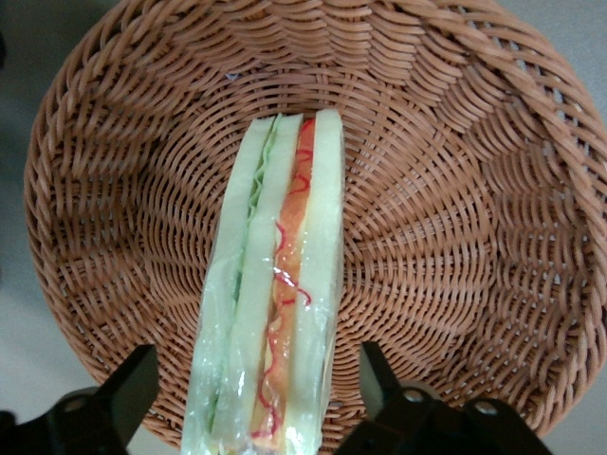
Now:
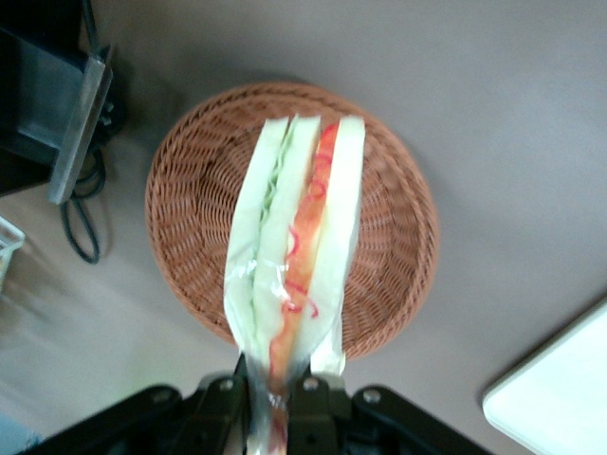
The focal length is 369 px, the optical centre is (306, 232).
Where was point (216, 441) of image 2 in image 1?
on the gripper
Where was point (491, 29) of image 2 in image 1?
out of view
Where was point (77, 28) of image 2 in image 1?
out of view
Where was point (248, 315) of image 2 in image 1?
moved
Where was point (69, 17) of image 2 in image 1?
out of view
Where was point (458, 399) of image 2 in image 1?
out of view
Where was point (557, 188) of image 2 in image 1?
out of view
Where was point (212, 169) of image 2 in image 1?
[162, 154]
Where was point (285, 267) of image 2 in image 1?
moved
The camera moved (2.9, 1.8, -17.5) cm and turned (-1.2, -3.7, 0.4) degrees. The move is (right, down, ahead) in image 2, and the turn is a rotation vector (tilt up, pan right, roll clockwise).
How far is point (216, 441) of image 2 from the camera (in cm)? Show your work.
Same point in image 1: it moves with the camera, so can't triangulate
Depth ~ 8.7 cm
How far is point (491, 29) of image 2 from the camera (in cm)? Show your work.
Same point in image 1: out of view, so can't triangulate
Depth ~ 29.8 cm
